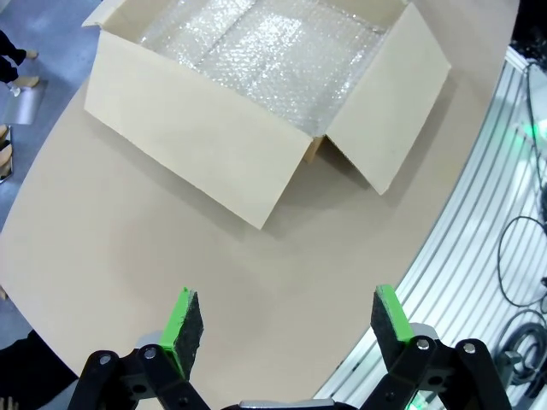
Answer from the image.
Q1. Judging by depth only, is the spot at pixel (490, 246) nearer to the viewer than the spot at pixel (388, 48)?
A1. Nope

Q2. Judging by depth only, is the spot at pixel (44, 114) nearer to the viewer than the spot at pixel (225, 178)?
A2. Nope

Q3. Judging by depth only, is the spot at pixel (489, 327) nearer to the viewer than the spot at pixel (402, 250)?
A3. Nope

